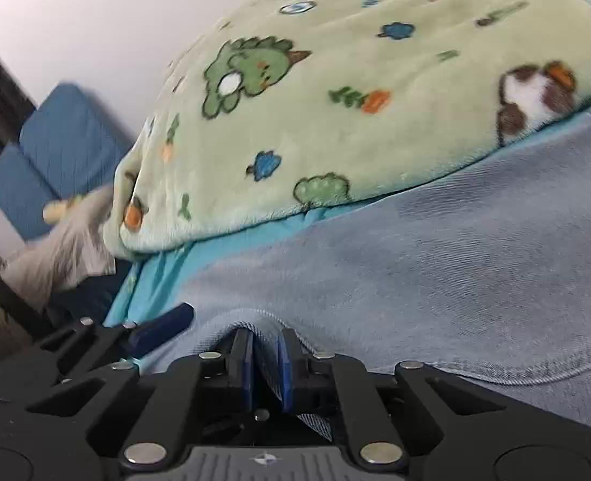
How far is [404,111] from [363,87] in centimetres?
8.5

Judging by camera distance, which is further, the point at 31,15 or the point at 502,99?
the point at 31,15

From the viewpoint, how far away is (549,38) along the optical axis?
323 mm

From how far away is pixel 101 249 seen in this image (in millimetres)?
897

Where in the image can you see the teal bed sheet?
(163, 259)

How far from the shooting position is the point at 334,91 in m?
0.498

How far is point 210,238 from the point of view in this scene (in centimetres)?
60.9

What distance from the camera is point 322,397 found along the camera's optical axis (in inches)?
3.53

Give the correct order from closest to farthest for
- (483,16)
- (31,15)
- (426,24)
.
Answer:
(483,16) < (426,24) < (31,15)

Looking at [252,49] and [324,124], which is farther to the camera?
[252,49]

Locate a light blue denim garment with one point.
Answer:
(481, 255)

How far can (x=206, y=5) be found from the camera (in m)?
0.949

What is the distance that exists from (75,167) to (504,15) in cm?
125.6

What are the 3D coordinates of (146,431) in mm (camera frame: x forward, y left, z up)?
(60, 25, -33)

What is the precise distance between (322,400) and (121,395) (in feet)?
0.150

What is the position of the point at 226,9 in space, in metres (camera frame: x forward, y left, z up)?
(0.954, 0.179, 0.626)

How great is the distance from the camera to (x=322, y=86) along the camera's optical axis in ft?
1.666

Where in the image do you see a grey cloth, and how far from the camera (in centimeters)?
(67,255), 91.5 centimeters

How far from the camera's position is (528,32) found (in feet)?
1.132

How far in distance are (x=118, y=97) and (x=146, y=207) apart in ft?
2.231
